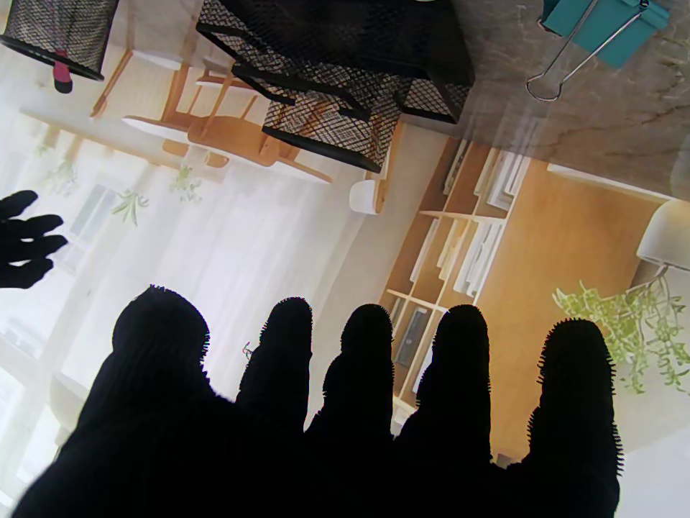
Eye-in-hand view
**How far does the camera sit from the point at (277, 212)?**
0.563 meters

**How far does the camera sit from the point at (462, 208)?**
0.505 meters

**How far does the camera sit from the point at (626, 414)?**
0.446 meters

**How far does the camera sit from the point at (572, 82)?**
0.277 meters

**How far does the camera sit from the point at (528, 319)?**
0.470 meters

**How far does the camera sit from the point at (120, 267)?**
0.614 meters

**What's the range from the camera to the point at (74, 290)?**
0.631 meters

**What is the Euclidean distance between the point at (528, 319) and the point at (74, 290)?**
0.674 meters

